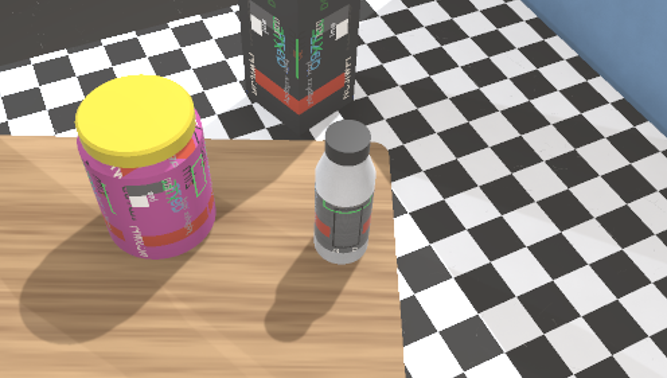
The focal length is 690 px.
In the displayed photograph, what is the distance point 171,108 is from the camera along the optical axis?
463 millimetres

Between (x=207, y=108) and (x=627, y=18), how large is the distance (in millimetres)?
398

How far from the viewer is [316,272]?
525mm

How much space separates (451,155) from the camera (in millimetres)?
607

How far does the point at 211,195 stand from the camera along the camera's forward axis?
528 mm

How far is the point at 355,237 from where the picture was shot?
0.51m

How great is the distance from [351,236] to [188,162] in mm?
127

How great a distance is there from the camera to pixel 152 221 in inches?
19.11

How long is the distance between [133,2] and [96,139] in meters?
1.47

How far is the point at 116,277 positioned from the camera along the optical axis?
0.52 m

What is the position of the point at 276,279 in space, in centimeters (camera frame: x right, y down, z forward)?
(-4.3, 6.8, 52.0)

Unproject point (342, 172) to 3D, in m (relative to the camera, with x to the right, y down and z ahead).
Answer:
(0.006, -0.011, 0.457)

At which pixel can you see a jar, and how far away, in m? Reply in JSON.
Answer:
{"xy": [147, 164], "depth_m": 0.447}

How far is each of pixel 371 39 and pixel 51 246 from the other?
364 millimetres

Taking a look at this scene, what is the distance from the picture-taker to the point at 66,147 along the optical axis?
0.60 metres
